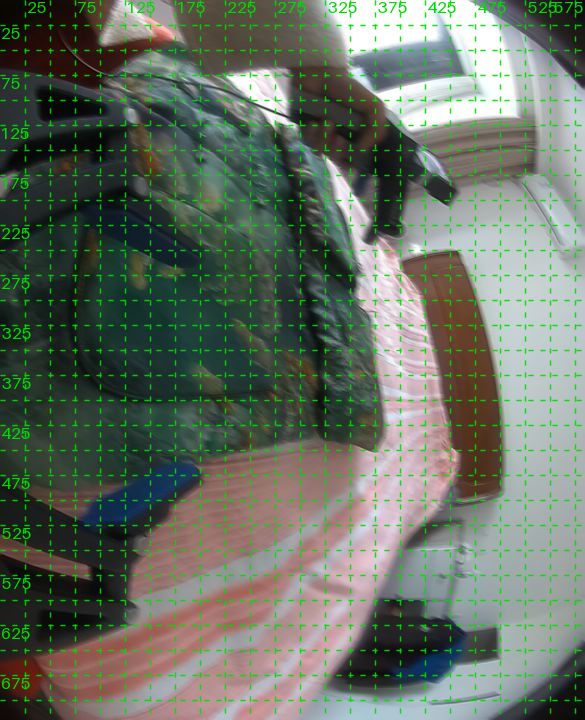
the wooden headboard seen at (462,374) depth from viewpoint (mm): 1541
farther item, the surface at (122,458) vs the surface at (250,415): surface at (250,415)
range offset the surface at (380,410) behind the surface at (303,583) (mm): 119
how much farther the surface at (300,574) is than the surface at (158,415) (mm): 125
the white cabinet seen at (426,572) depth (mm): 1100
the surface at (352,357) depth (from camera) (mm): 311
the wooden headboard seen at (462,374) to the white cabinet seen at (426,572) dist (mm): 1281
